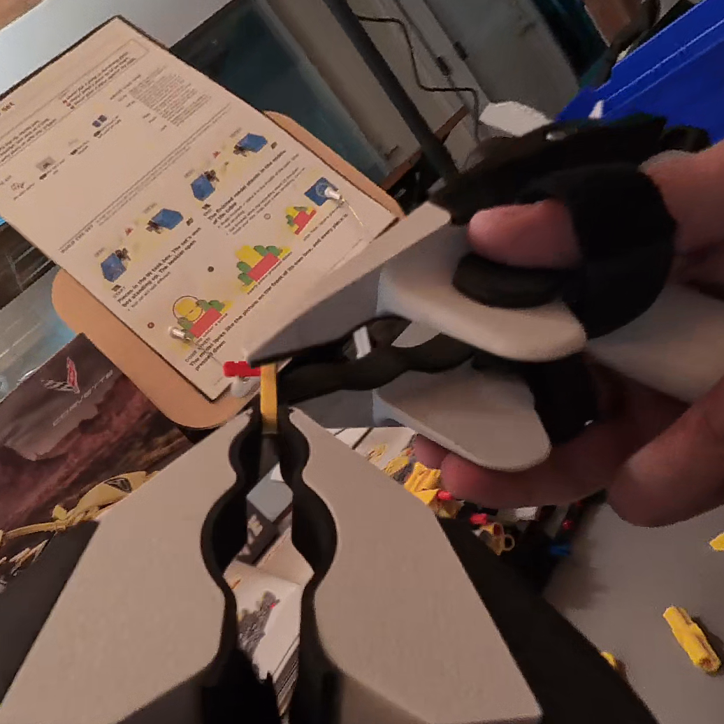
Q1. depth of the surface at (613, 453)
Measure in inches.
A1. 7.0

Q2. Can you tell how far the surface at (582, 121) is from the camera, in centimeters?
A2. 17.5

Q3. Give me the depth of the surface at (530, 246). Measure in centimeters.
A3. 14.9

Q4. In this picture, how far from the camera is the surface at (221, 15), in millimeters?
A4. 4481

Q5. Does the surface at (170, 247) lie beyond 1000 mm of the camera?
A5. No.

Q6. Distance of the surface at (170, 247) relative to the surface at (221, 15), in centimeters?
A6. 460.7

